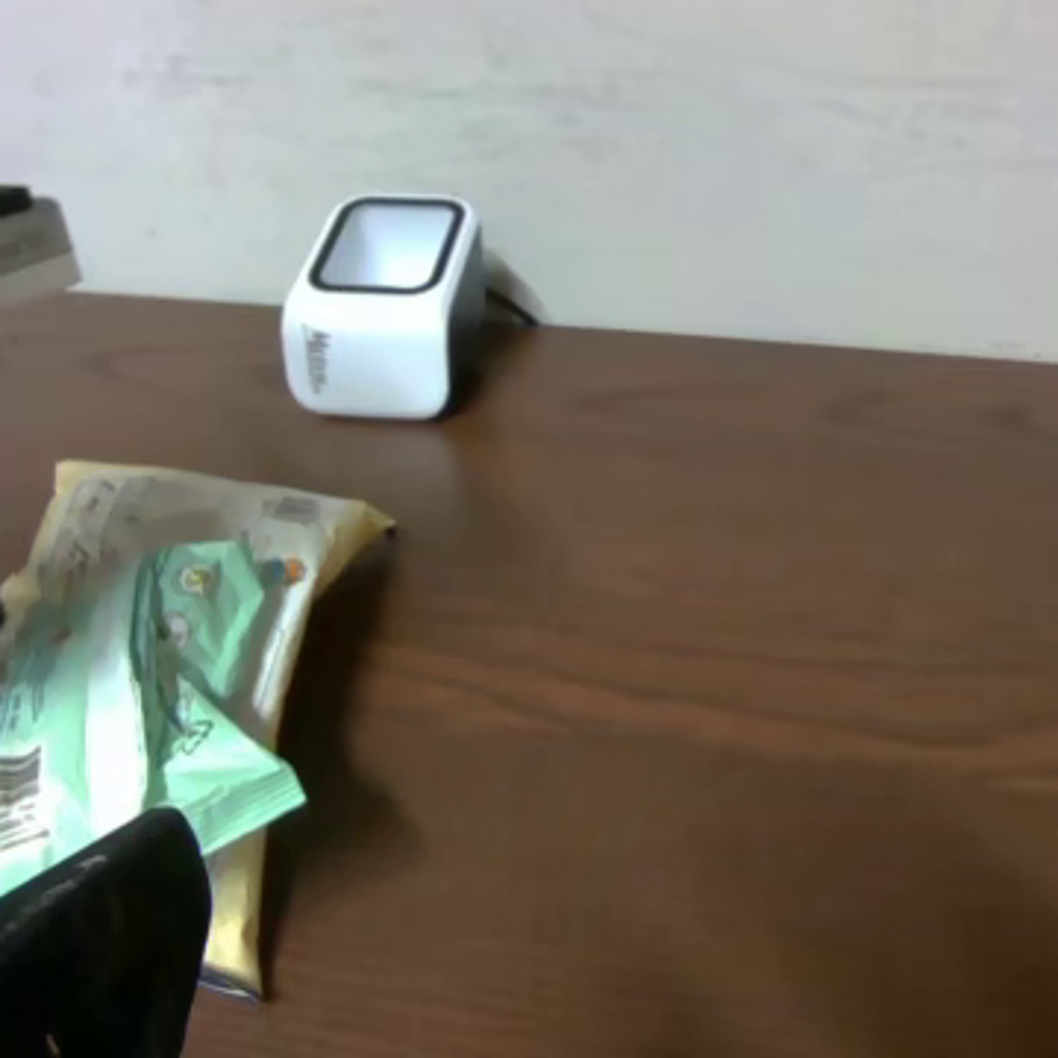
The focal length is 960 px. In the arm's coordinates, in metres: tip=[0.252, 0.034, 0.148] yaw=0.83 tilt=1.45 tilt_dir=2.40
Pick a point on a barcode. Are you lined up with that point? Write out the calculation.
Barcode: pixel (10, 792)
Going straight down, the gripper lands: below the image
Offset right in the image ≈ -0.165 m
Offset up in the image ≈ 0.105 m
Image right, in the arm's axes = (cos(yaw), sin(yaw)) = (cos(0.83), sin(0.83)) = (0.675, 0.738)
Image up, in the arm's axes = (-sin(yaw), cos(yaw)) = (-0.738, 0.675)
Move = offset right × image right + offset up × image up = -0.165 × (0.675, 0.738) + 0.105 × (-0.738, 0.675) = (-0.189, -0.051) m
New position = tip + move = (0.252, 0.034) + (-0.189, -0.051) = (0.063, -0.017) m
Distance to move = √((-0.189)² + (-0.051)²) = 0.196 m
Lined up (within 0.02 m)? 0.196 ≥ 0.02, so no
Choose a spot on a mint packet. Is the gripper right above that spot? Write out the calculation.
Mint packet: pixel (121, 745)
Going straight down, the gripper lands: below the image
Offset right in the image ≈ -0.144 m
Offset up in the image ≈ 0.122 m
Image right, in the arm's axes = (cos(yaw), sin(yaw)) = (cos(0.83), sin(0.83)) = (0.675, 0.738)
Image up, in the arm's axes = (-sin(yaw), cos(yaw)) = (-0.738, 0.675)
Move = offset right × image right + offset up × image up = -0.144 × (0.675, 0.738) + 0.122 × (-0.738, 0.675) = (-0.187, -0.024) m
New position = tip + move = (0.252, 0.034) + (-0.187, -0.024) = (0.065, 0.010) m
Distance to move = √((-0.187)² + (-0.024)²) = 0.189 m
Lined up (within 0.02 m)? 0.189 ≥ 0.02, so no
